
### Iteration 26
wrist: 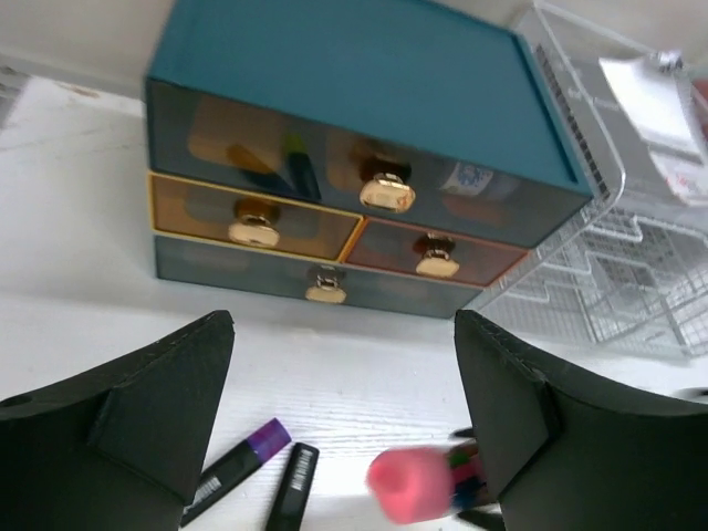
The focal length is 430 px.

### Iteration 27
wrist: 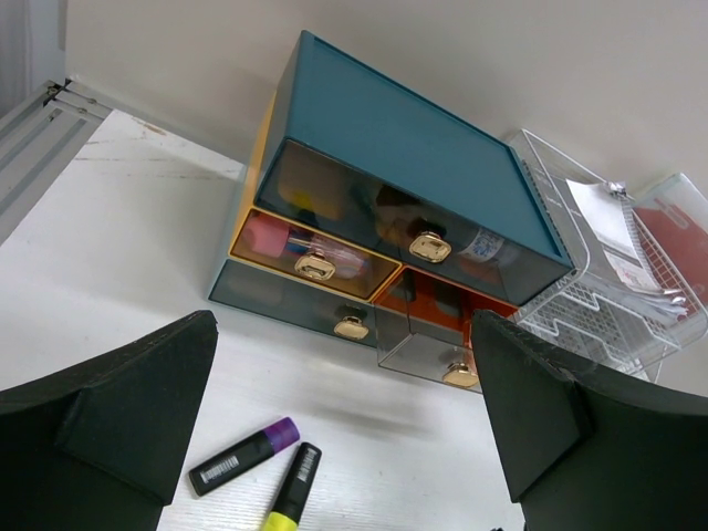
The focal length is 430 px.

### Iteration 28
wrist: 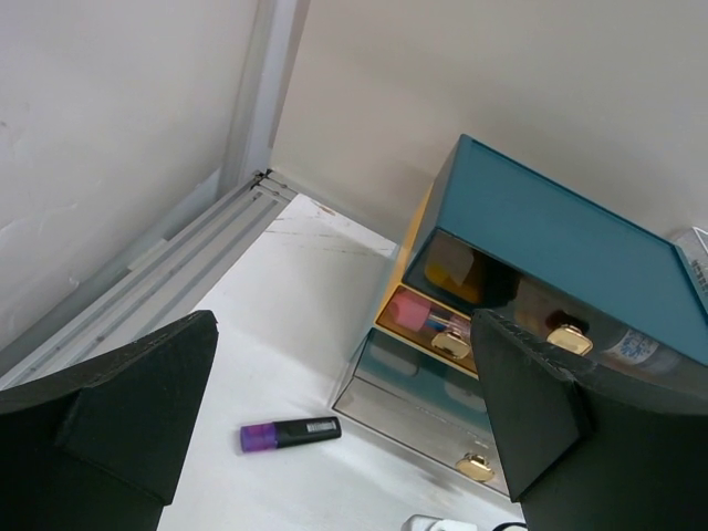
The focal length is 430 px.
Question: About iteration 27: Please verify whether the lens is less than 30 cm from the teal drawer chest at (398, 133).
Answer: no

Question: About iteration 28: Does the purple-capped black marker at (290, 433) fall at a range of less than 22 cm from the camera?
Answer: no

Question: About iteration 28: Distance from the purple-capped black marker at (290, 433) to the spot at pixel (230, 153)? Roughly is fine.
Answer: I'd say 56 cm.

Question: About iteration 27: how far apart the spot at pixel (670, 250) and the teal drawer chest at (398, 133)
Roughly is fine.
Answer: Best guess: 50 cm.

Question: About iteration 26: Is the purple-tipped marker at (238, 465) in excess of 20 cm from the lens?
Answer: yes

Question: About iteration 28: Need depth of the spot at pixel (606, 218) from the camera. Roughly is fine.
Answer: That's 54 cm.

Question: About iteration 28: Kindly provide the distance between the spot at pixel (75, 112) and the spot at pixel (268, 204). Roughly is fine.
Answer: 35 cm or so.

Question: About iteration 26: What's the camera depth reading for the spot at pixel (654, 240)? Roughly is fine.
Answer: 47 cm, roughly.

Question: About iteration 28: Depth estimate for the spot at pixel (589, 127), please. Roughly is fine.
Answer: It's roughly 57 cm from the lens.

